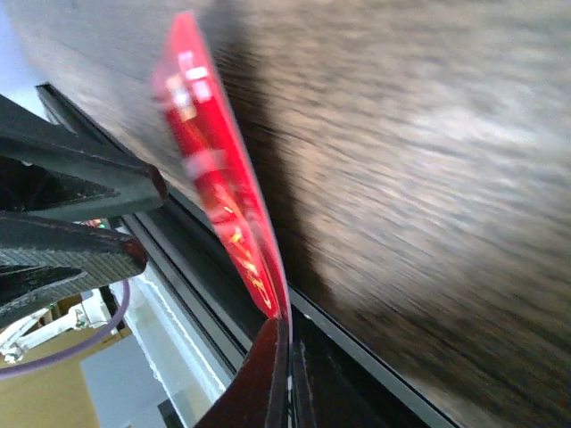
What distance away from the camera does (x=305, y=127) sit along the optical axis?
64 mm

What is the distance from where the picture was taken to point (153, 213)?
0.207m

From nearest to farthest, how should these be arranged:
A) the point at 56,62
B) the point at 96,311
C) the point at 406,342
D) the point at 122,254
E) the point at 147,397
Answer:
the point at 406,342
the point at 122,254
the point at 56,62
the point at 96,311
the point at 147,397

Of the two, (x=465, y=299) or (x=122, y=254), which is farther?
(x=122, y=254)

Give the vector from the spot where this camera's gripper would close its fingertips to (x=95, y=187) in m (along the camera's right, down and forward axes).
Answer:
(-0.068, -0.044, 0.027)

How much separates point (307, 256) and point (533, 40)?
57 mm

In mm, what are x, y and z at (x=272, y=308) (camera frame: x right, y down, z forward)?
(-3, 26, 94)

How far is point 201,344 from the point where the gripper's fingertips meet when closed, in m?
0.129

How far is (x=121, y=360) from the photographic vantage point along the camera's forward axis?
3.393m

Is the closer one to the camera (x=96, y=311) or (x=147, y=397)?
(x=96, y=311)

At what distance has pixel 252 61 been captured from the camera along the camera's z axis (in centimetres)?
7.0

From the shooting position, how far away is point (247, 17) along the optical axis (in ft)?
0.216

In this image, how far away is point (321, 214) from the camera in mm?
70

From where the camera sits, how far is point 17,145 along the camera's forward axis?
97 millimetres

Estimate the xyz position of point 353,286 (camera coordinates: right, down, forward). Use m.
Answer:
(0.014, 0.015, 0.070)

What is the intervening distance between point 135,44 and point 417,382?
13.0 centimetres

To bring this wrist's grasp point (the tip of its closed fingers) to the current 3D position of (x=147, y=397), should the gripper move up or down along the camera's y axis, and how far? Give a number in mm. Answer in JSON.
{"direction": "down", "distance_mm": 1618}

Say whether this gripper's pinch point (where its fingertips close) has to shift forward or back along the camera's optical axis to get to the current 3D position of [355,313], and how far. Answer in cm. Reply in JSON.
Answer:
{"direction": "back", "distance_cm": 2.2}

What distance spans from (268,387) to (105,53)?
0.156 meters

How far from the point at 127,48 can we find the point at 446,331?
0.136 metres

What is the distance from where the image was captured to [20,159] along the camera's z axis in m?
0.102

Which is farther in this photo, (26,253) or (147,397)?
(147,397)

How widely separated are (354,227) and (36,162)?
0.097 metres

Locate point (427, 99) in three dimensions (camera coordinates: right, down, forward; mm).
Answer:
(18, -14, 43)

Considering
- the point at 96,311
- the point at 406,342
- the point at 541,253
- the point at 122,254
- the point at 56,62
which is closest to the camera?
the point at 541,253

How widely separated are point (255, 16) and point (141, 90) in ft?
0.278

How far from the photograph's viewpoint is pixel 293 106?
0.065 metres
